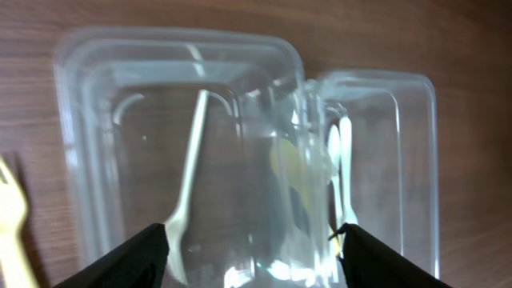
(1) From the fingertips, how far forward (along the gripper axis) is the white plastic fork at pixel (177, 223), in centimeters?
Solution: about 10.7 cm
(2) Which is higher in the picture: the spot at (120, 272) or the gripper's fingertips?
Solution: the gripper's fingertips
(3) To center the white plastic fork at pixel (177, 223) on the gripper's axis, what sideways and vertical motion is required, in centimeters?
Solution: 7.1 cm left, 9.4 cm down
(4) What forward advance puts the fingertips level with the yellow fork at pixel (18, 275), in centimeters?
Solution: about 5.2 cm
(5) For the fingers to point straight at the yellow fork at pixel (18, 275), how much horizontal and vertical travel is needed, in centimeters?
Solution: 16.7 cm left, 9.1 cm down
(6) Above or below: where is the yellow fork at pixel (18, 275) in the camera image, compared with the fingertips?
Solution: below
